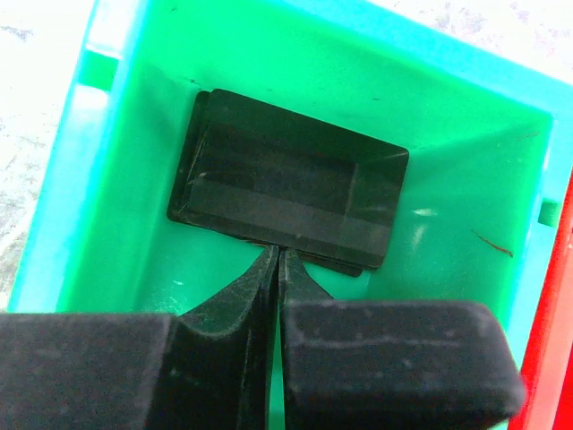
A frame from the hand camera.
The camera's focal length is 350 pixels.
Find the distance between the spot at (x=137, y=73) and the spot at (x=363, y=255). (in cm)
11.0

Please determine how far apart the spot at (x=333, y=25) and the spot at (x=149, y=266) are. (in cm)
11.2

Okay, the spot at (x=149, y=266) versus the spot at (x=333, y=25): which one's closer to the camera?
spot at (x=333, y=25)

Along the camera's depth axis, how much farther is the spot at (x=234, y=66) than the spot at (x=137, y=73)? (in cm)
3.7

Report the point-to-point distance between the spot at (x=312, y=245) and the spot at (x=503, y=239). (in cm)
7.1

